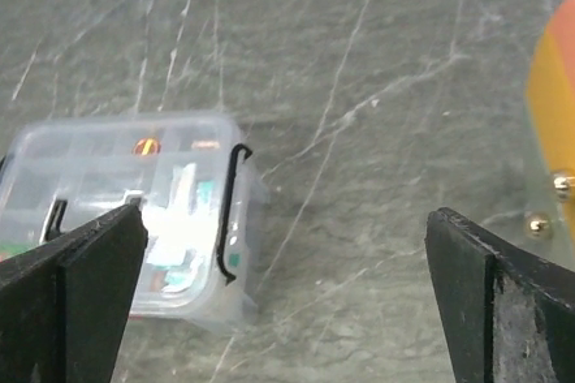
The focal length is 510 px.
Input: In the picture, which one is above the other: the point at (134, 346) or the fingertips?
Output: In the picture, the fingertips are above the point at (134, 346).
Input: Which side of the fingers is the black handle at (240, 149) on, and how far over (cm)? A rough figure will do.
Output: My estimate is 5 cm to the left.
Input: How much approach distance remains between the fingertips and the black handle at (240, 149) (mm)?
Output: Something like 184 mm.
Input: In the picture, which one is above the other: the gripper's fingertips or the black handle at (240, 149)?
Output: The black handle at (240, 149) appears above the gripper's fingertips in the picture.
